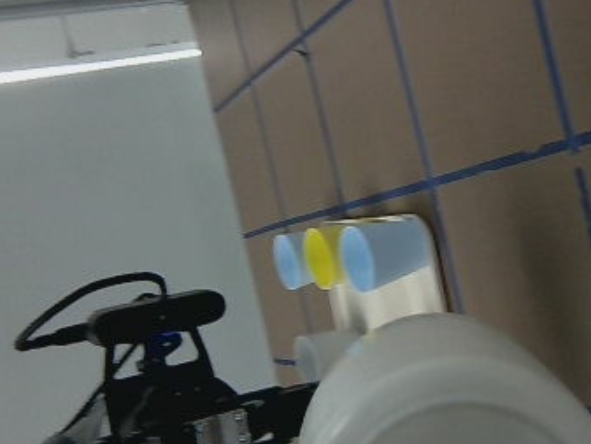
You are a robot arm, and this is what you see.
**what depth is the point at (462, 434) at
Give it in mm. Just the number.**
135

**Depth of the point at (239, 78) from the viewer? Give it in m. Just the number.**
1.362

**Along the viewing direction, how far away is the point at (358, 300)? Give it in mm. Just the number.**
1118

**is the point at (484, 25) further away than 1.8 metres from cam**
No.

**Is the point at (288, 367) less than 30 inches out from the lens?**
No.

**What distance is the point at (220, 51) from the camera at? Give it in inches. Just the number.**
56.1

